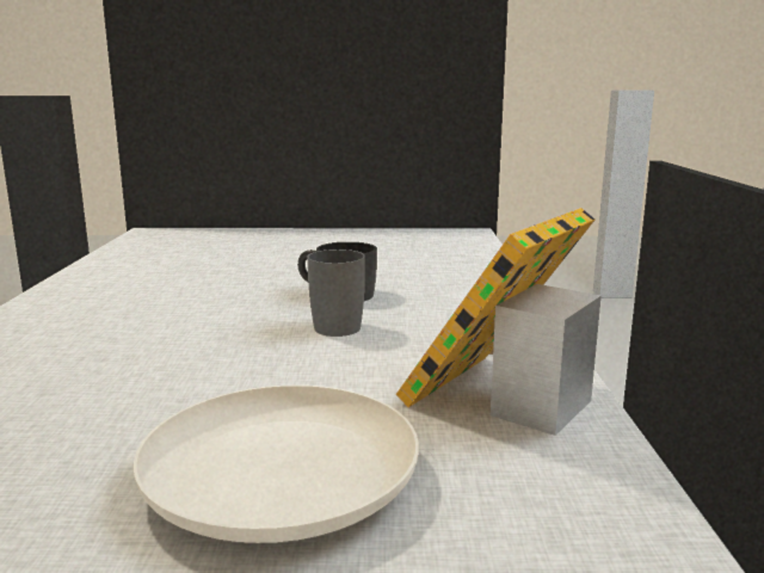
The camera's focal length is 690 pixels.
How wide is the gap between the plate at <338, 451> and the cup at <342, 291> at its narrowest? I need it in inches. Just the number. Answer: 6.5
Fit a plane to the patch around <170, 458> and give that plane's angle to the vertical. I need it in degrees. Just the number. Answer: 62
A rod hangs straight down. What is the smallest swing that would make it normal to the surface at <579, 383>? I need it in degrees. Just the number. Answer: 90
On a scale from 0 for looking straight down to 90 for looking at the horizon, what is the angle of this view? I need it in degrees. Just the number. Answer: 74
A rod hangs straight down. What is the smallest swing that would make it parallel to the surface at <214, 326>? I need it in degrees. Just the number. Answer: 90
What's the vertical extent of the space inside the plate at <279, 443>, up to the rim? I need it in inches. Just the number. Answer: 0.8
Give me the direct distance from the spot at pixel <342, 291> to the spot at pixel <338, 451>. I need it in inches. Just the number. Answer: 9.2
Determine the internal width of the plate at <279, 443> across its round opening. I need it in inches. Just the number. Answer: 6.9
